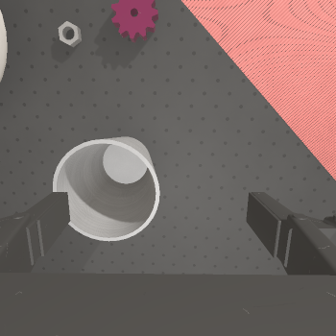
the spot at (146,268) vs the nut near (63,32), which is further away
The spot at (146,268)
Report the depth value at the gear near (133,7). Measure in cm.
23cm
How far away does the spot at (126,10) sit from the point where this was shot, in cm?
23cm
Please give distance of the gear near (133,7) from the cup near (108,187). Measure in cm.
18cm
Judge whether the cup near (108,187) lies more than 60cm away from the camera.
No
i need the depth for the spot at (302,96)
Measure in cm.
93cm
